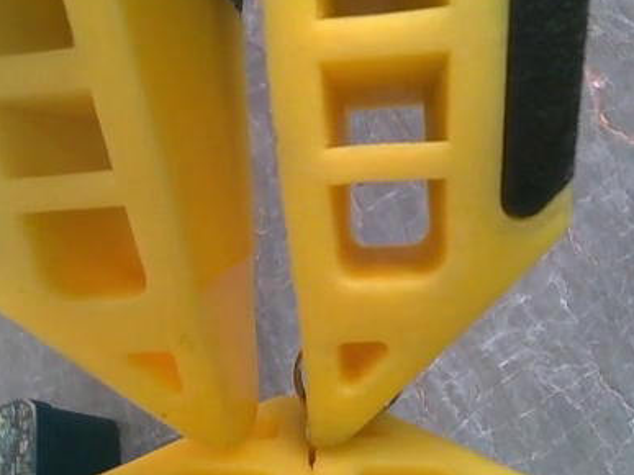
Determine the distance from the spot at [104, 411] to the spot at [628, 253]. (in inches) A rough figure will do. Roughly 13 in in a straight line.
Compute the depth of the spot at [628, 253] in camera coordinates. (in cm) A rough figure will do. Maybe 34 cm.
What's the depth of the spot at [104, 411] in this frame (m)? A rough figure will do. 0.44 m from the camera.
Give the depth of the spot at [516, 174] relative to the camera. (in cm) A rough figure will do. Somewhere near 6 cm.
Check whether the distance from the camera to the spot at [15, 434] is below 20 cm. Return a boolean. False
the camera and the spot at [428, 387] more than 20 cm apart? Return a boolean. True
